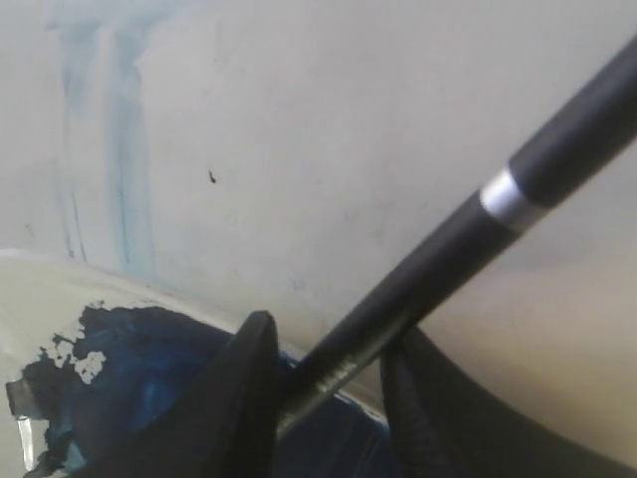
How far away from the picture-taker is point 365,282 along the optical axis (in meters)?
0.132

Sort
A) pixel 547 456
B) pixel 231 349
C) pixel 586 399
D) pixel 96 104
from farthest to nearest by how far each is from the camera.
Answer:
pixel 96 104 > pixel 586 399 > pixel 231 349 > pixel 547 456

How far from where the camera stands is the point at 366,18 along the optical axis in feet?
0.337

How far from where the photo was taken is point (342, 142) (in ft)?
0.385

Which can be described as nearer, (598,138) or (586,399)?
(598,138)

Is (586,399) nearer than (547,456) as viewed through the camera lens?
No

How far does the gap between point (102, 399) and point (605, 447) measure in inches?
7.48

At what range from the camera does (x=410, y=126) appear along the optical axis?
4.27 inches

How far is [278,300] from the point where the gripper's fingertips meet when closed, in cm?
3.4

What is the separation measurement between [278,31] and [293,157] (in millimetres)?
30

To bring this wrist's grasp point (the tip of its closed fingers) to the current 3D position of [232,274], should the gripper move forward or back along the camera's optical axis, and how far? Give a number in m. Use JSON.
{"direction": "forward", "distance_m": 0.034}

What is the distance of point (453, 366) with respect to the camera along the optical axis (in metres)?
0.088

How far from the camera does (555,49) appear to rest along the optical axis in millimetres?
91

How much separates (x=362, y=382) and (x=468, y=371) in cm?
3.1

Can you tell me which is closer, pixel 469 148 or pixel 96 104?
pixel 469 148

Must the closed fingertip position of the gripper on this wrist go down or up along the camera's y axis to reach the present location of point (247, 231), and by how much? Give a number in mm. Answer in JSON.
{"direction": "up", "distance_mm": 30}

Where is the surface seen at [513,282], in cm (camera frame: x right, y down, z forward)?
(4.5, 1.5, 11.4)

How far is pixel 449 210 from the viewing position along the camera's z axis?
0.370 feet

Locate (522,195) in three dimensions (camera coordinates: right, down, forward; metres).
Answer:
(0.035, -0.004, 0.086)

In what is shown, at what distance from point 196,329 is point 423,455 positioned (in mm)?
105

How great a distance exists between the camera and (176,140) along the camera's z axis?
0.140m

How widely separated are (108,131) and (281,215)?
6.1 centimetres

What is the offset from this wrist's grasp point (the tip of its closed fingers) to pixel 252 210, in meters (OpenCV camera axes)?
(-0.020, -0.036, 0.019)

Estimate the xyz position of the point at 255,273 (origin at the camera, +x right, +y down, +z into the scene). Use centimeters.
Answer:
(-1.9, 1.7, 14.9)

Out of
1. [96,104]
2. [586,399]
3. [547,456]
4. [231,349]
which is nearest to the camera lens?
[547,456]

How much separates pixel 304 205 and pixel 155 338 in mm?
85

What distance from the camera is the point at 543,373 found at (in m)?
0.121
